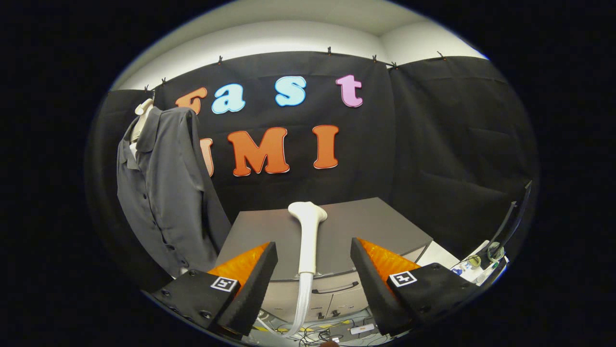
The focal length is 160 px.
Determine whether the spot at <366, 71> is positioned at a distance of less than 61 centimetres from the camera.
No.
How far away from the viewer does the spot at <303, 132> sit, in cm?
Roughly 91.9 centimetres.
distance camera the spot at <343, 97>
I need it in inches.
Roughly 34.6 inches.
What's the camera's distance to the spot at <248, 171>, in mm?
Roughly 929 millimetres.
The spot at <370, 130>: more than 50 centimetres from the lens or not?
Yes.
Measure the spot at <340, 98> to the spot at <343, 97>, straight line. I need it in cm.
Roughly 2.4 centimetres.
